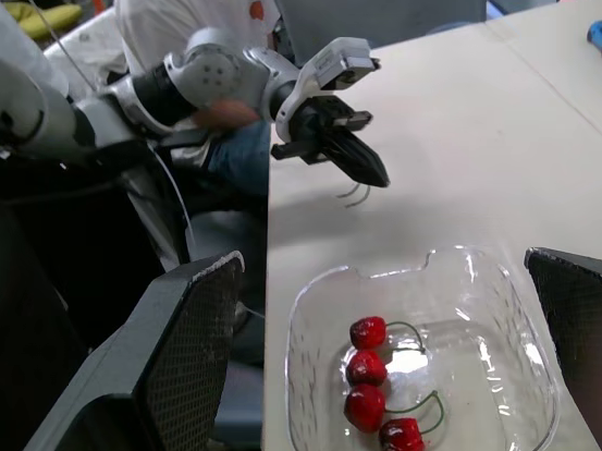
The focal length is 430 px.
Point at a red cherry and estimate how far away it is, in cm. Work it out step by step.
Location: (365, 403)
Edges: (358, 428), (371, 386)
Size in pixels = sqrt((371 - 358)^2 + (428 - 386)^2) = 44 px
True size ≈ 3.0 cm
Distance = focal length * true size / size in pixels = 430 * 3.0 / 44 = 29.3 cm
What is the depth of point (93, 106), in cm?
40.1
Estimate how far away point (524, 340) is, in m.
0.33
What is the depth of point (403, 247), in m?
0.42
